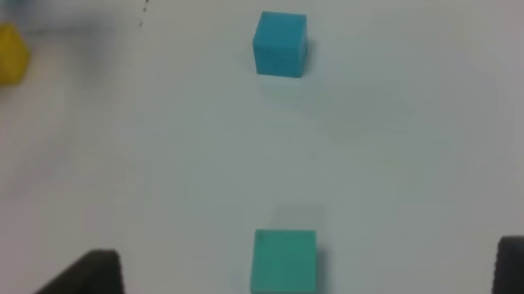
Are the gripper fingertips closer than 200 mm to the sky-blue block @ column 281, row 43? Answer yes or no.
No
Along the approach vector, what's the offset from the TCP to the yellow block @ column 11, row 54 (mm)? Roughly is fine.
341
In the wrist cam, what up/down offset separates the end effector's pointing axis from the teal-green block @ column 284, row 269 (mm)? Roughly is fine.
120 down
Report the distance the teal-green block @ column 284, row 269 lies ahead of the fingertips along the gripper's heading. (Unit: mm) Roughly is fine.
159
